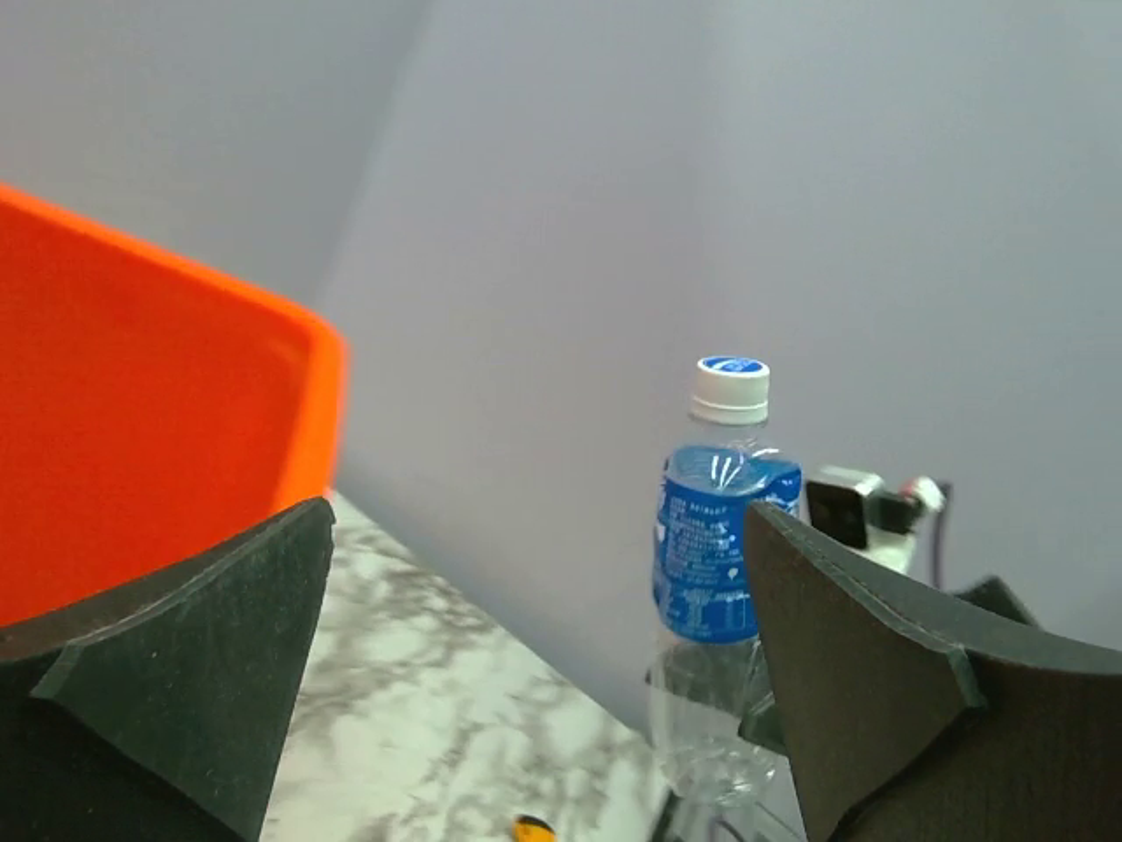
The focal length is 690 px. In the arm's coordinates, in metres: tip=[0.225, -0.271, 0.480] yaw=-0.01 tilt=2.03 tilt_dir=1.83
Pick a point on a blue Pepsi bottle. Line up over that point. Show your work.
Blue Pepsi bottle: at (707, 674)
Going straight down, the gripper lands: below the image
Offset right in the image ≈ 0.127 m
Offset up in the image ≈ 0.116 m
Image right, in the arm's axes = (cos(yaw), sin(yaw)) = (cos(-0.01), sin(-0.01)) = (1.000, -0.010)
Image up, in the arm's axes = (-sin(yaw), cos(yaw)) = (0.010, 1.000)
Move = offset right × image right + offset up × image up = 0.127 × (1.000, -0.010) + 0.116 × (0.010, 1.000) = (0.128, 0.115) m
Goal = tip + move = (0.225, -0.271) + (0.128, 0.115) = (0.353, -0.156) m
Distance to move = √(0.128² + 0.115²) = 0.172 m
Lined up already (within 0.02 m)? 0.172 ≥ 0.02, so no
